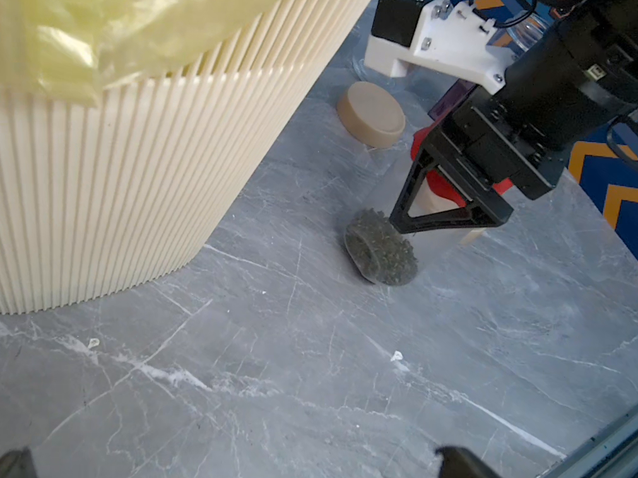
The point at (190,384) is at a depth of 27.9 centimeters.
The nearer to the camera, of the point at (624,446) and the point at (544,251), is the point at (624,446).
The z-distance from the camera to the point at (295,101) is 20.3 centimeters.
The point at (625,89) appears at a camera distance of 25.7 centimeters.
